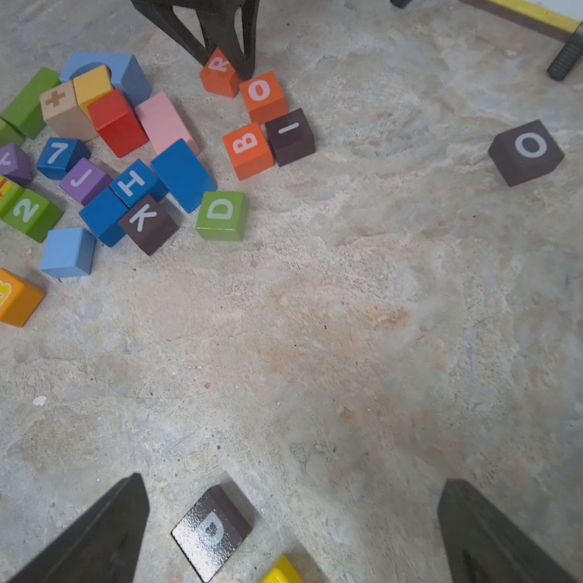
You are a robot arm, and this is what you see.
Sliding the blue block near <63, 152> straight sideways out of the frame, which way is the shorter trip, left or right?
Left
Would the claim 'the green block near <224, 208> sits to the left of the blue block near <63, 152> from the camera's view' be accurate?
No
